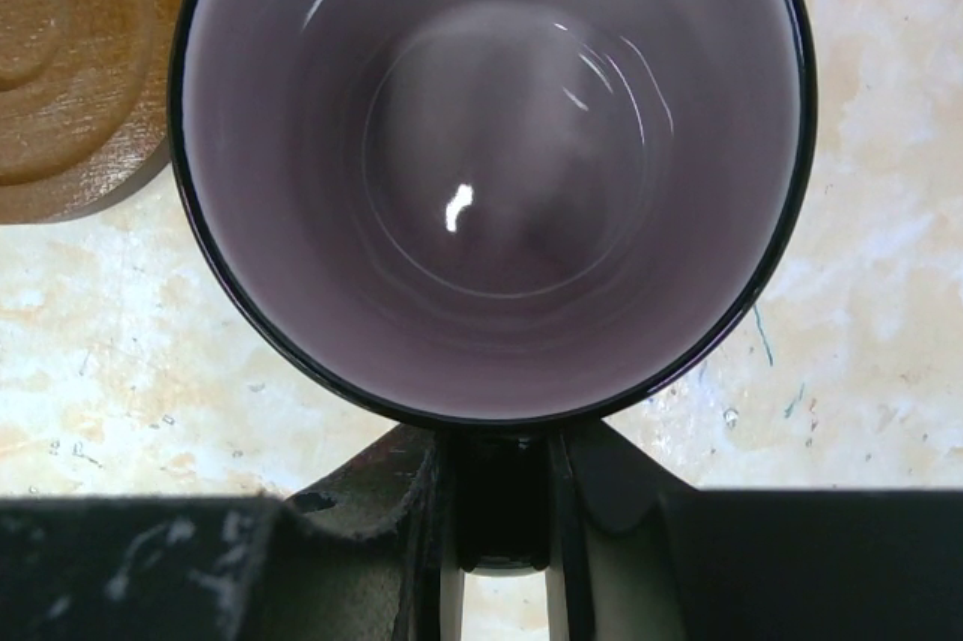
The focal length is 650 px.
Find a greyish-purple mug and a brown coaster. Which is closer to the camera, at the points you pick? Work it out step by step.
Greyish-purple mug: pixel (493, 105), depth ≈ 13.8 cm
Brown coaster: pixel (35, 3), depth ≈ 16.6 cm
Comparison: 13.8 < 16.6
Answer: greyish-purple mug
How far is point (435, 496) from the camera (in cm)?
7.5
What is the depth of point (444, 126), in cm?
13.7
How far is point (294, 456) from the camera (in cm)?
19.1
